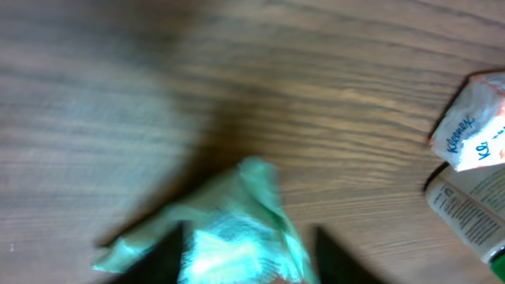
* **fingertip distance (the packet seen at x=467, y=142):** 0.140 meters.
